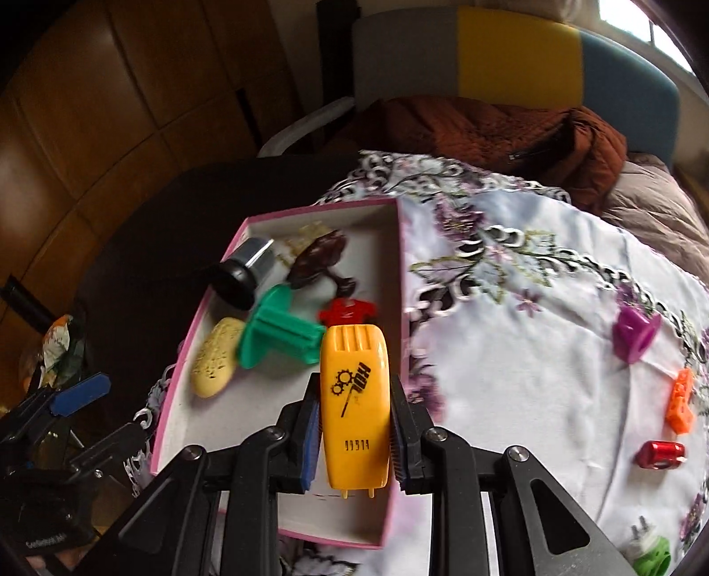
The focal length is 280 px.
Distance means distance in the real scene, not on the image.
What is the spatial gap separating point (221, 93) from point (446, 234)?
1120 millimetres

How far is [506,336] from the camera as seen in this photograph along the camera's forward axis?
0.639ft

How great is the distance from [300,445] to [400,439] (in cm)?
3.1

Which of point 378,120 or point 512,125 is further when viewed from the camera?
point 378,120

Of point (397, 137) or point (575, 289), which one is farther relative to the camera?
point (397, 137)

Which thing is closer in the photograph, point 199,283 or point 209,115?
point 199,283

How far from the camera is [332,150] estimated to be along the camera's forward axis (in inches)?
27.42

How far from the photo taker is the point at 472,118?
54.0 centimetres

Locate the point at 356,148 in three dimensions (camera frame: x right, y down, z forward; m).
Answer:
(0.006, -0.376, 0.671)

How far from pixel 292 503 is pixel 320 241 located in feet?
0.643

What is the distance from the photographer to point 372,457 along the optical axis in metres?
0.090

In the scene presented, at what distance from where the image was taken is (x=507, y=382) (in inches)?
6.79

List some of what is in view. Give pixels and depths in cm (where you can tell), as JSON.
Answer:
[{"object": "brown jacket", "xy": [489, 127], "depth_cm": 50.6}, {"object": "red cylinder", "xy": [661, 455]}, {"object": "pink-rimmed white box", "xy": [402, 274], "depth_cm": 20.7}]

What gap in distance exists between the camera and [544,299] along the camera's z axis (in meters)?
0.207

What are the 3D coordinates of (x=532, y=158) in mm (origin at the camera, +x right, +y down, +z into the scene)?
(361, -272, 427)

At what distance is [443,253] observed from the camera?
26.6 centimetres

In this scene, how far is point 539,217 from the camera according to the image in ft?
0.894

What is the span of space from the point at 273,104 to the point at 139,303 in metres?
1.165
